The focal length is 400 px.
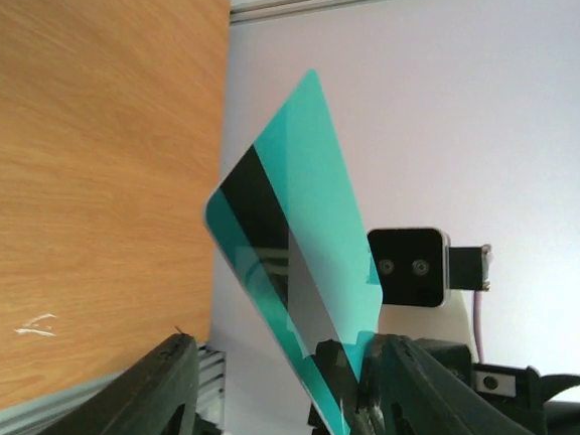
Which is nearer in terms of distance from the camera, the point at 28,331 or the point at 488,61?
the point at 28,331

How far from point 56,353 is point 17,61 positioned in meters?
0.315

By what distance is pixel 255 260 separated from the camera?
72mm

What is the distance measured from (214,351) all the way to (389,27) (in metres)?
0.736

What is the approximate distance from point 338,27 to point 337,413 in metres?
0.833

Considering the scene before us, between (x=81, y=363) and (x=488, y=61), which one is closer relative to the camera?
(x=81, y=363)

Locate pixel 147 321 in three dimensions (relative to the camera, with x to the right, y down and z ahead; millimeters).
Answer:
(-213, 156, 586)

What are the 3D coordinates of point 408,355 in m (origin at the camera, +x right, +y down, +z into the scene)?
(0.025, 0.029, 0.084)

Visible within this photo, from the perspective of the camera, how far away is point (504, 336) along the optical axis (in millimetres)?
649

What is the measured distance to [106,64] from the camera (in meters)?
0.505

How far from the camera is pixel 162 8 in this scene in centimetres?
61.7

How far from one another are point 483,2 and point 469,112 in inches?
8.23

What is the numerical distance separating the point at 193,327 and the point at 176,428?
2.146 feet

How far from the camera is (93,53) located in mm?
485

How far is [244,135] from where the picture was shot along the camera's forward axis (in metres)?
0.842

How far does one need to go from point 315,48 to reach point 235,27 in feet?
0.673

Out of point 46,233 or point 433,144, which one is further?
point 433,144

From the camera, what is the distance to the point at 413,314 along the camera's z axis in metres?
0.204

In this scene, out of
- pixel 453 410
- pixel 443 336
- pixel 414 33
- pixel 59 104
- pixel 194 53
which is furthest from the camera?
pixel 414 33

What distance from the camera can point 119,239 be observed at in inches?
20.86

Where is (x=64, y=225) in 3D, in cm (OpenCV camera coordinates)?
(-25.9, 0.9, 44.8)

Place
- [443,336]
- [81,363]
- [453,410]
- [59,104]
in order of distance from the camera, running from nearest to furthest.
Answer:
[453,410]
[443,336]
[59,104]
[81,363]

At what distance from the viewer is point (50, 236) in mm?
431
